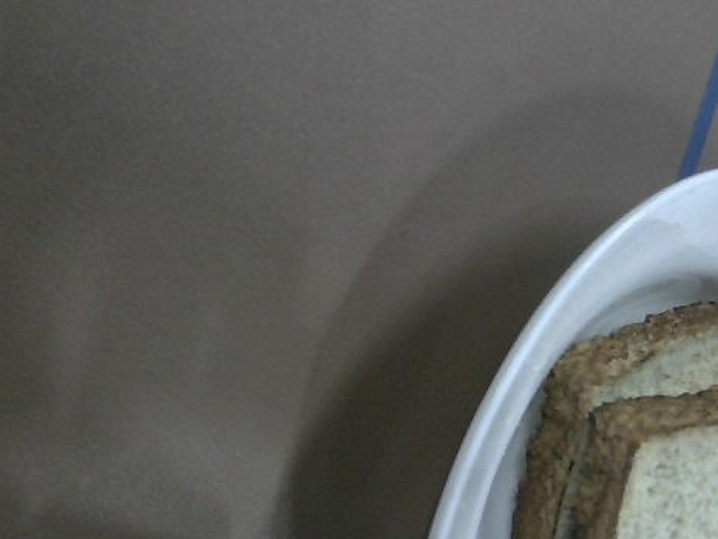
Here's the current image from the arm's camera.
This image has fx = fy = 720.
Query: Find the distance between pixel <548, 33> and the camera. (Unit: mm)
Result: 180 millimetres.
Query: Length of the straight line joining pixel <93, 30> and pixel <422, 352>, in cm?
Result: 9.8 centimetres.
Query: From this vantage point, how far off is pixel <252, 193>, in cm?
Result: 14.2 centimetres.
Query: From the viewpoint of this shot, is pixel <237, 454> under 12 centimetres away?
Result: No.
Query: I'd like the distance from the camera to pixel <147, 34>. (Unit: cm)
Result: 12.6 centimetres.
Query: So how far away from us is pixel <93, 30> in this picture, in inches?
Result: 4.8 inches.
